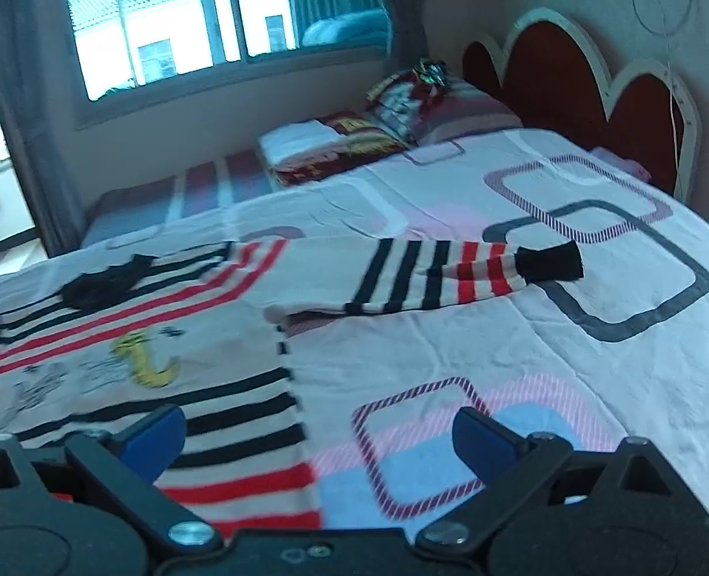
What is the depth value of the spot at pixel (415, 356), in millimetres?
389 millimetres

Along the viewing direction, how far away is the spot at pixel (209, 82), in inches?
73 inches

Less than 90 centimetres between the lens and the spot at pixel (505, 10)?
no

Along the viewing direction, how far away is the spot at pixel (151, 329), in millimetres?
453 millimetres

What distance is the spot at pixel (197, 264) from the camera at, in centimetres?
56 centimetres

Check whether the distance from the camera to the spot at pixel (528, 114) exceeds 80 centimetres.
yes

